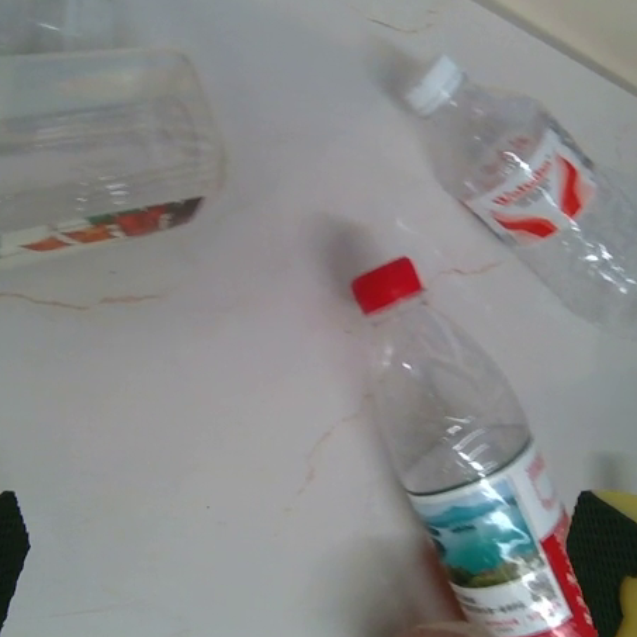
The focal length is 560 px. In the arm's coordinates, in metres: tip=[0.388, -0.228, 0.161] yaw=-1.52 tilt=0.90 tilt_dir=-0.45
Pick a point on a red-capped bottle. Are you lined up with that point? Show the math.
Red-capped bottle: pixel (459, 456)
Going straight down, the gripper lands at: (101, 505)
Error right in the picture ≈ 0.138 m
Error up in the picture ≈ 0.018 m
Picture right, in the arm's axes = (cos(yaw), sin(yaw)) = (cos(-1.52), sin(-1.52)) = (0.051, -0.999)
Picture up, in the arm's axes = (-sin(yaw), cos(yaw)) = (0.999, 0.051)
Move = error right * picture right + error up * picture up = 0.138 * (0.051, -0.999) + 0.018 * (0.999, 0.051) = (0.025, -0.137) m
Target = tip + move = (0.388, -0.228) + (0.025, -0.137) = (0.413, -0.365) m
Distance to move = sqrt(0.025^2 + (-0.137)^2) = 0.139 m
Lined up (within 0.02 m)? 0.139 >= 0.02, so no
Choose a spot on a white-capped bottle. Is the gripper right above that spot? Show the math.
White-capped bottle: pixel (543, 203)
Going straight down, the gripper lands at: (101, 505)
Error right in the picture ≈ 0.218 m
Error up in the picture ≈ 0.160 m
Picture right, in the arm's axes = (cos(yaw), sin(yaw)) = (cos(-1.52), sin(-1.52)) = (0.051, -0.999)
Picture up, in the arm's axes = (-sin(yaw), cos(yaw)) = (0.999, 0.051)
Move = error right * picture right + error up * picture up = 0.218 * (0.051, -0.999) + 0.160 * (0.999, 0.051) = (0.171, -0.210) m
Target = tip + move = (0.388, -0.228) + (0.171, -0.210) = (0.559, -0.438) m
Distance to move = sqrt(0.171^2 + (-0.210)^2) = 0.271 m
Lined up (within 0.02 m)? 0.271 >= 0.02, so no
